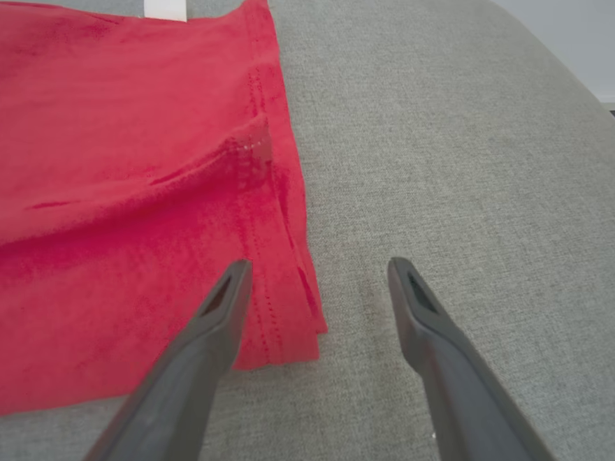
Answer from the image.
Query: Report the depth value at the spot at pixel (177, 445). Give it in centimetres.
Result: 6.0
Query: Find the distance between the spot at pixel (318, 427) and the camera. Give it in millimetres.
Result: 114
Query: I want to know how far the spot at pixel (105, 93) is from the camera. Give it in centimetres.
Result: 18.9
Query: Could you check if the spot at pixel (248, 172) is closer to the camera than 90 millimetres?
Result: No
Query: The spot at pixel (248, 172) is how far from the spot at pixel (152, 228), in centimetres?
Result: 4.6
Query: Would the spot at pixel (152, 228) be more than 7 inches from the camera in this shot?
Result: No
